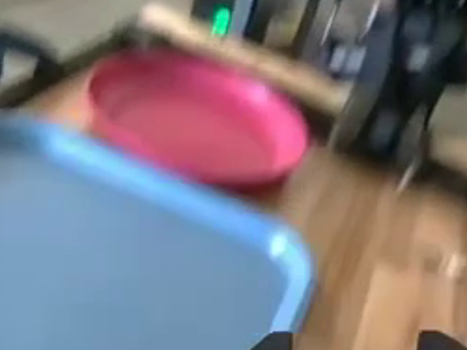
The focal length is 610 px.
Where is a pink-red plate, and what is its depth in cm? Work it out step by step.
Location: (187, 113)
Endpoints: (91, 83), (303, 154)
Span in the image = √((303 - 91)² + (154 - 83)²) = 224 px
Physical span ≈ 25.0 cm
Distance from the camera = focal length × physical span / span in the image = 610 × 25.0 / 224 = 68.1 cm
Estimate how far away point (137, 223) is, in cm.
55.8
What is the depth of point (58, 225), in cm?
52.2
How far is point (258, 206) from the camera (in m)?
0.64
